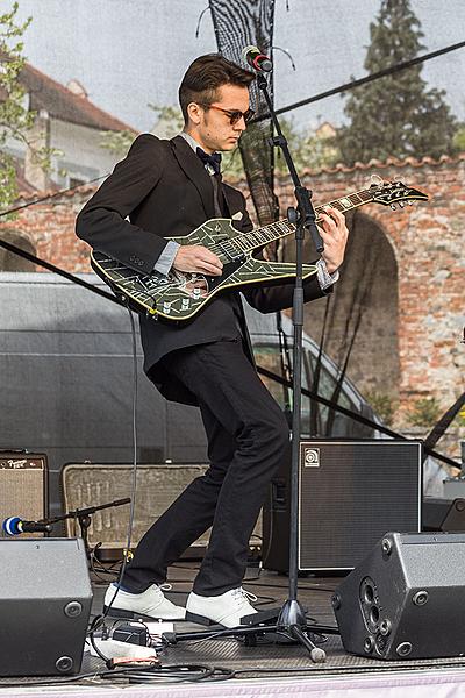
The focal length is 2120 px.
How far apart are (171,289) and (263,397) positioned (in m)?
0.41

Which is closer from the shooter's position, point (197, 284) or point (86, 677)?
point (86, 677)

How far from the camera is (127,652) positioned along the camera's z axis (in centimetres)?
507

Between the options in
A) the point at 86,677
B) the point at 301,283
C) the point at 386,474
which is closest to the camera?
the point at 86,677

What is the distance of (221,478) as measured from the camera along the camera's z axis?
6035 millimetres

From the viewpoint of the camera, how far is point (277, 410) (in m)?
5.82

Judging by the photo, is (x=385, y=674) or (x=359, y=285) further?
(x=359, y=285)

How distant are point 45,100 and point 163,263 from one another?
14.3ft

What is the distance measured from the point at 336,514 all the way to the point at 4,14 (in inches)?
114

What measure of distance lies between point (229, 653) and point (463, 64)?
5741 mm

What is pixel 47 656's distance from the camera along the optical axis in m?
4.69

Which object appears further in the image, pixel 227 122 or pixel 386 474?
pixel 386 474

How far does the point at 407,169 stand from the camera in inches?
421

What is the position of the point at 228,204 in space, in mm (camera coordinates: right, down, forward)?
(-12, -431, 6304)

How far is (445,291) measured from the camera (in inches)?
414

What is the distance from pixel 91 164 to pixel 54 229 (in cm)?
38

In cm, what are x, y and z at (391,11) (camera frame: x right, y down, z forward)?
(78, -165, 1037)

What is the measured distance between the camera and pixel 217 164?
6292 millimetres

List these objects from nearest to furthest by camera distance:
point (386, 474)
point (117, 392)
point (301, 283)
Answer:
point (301, 283)
point (386, 474)
point (117, 392)

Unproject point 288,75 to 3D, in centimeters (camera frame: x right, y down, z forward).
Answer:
(28, -134, 1040)

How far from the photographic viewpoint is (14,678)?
4.66 meters

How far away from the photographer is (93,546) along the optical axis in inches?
368

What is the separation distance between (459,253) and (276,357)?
1071mm
